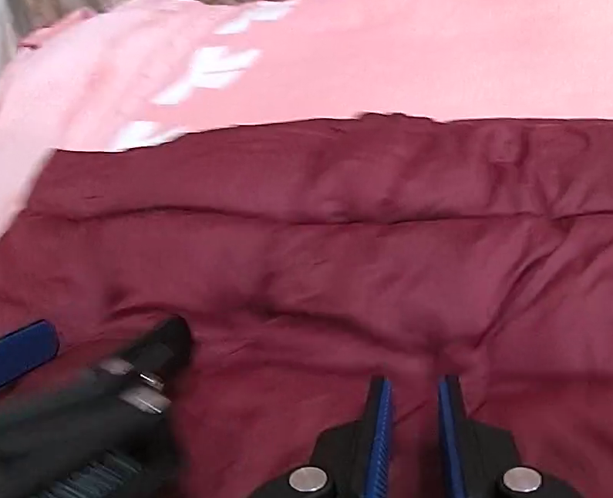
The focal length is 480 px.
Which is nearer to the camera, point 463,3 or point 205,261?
point 205,261

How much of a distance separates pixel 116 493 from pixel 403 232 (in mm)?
119

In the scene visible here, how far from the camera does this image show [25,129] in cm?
50.9

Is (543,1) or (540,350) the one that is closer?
(540,350)

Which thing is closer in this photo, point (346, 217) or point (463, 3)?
point (346, 217)

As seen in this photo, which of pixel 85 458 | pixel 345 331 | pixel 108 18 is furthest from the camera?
pixel 108 18

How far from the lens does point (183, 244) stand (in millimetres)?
195

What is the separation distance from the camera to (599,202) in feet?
0.449

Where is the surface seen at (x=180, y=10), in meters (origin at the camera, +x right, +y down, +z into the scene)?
(-0.204, -0.348, 0.627)

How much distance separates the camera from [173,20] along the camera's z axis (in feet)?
1.931

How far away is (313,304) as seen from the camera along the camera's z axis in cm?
15.4

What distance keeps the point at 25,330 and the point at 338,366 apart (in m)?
0.140

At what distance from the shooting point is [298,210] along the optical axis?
186mm

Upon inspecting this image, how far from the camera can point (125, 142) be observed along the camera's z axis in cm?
41.4

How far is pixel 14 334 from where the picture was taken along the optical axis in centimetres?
17.3

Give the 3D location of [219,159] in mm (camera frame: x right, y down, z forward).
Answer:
(-42, -42, 219)

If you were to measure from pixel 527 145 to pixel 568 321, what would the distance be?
8.0 centimetres

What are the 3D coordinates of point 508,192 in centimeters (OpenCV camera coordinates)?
(7.0, -2.0, 15.4)

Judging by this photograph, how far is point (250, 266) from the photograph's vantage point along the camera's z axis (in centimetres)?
17.7

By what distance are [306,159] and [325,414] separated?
111mm

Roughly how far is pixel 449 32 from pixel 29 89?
0.539 metres

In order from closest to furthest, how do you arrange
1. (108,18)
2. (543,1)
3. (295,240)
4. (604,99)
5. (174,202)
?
(295,240)
(174,202)
(604,99)
(543,1)
(108,18)
